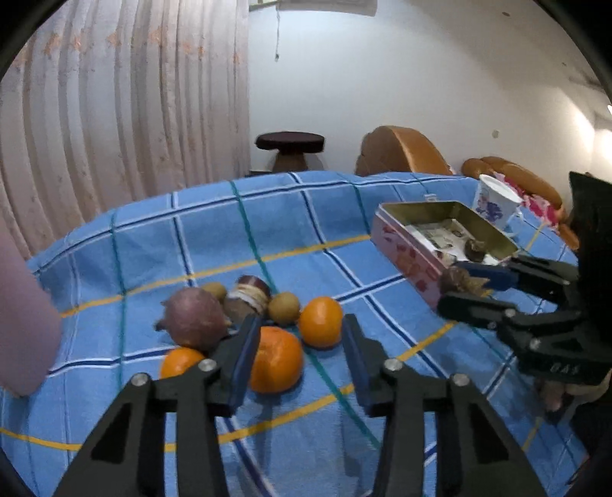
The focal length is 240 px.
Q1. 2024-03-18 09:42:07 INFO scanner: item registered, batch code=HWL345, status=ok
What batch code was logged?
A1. HWL345

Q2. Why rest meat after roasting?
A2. Resting lets the juices settle back through the meat so it stays moist when cut.

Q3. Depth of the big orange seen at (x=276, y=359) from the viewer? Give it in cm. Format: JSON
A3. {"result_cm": 13.5}

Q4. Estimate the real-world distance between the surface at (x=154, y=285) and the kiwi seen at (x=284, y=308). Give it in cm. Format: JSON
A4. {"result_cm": 14.0}

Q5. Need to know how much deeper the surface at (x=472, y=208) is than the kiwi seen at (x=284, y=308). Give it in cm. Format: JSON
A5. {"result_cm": 18.7}

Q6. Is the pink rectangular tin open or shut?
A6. The pink tin is open.

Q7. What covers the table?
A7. A blue striped tablecloth

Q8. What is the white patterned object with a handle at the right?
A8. It is a cup.

